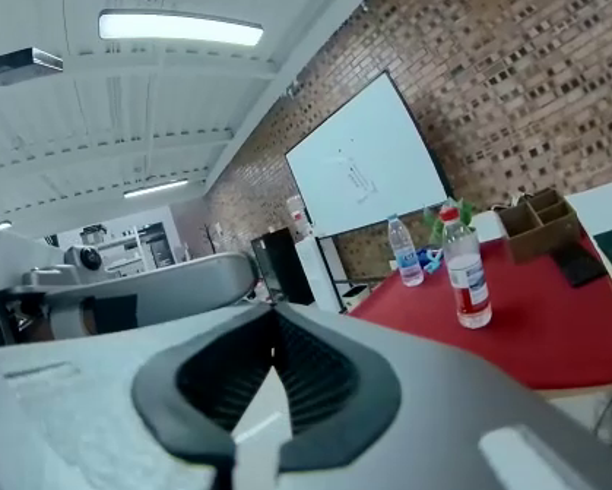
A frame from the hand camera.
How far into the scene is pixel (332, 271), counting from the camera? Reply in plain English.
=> About 7.9 feet from the camera.
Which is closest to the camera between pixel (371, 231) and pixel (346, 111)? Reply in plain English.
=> Pixel (346, 111), I think.
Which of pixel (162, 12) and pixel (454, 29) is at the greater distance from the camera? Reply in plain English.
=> Pixel (454, 29) is farther.
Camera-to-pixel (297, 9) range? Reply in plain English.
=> It's 4.6 feet away.
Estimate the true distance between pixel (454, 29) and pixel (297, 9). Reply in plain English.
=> About 4.9 feet.
